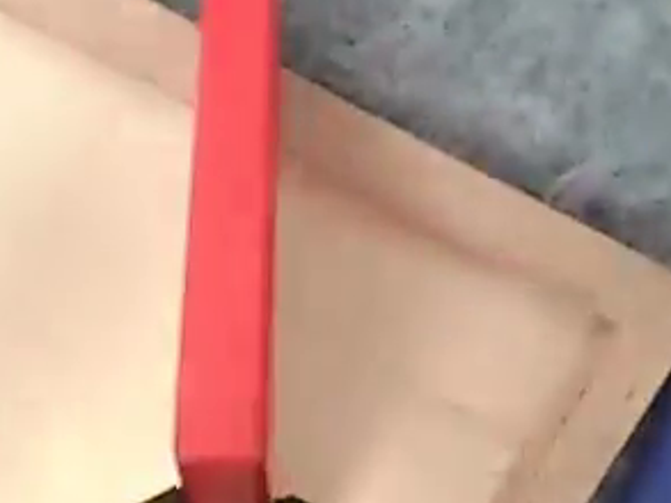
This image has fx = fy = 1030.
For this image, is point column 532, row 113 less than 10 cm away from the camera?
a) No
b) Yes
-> a)
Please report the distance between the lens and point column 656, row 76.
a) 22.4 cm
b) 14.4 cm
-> b)
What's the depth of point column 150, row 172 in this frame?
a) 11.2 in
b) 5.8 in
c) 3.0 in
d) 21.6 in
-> b)
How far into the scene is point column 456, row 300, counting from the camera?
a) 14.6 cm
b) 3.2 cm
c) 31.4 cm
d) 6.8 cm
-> a)
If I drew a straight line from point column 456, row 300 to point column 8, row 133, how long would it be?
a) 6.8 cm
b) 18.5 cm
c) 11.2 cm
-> a)
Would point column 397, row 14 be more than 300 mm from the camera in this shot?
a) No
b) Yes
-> a)
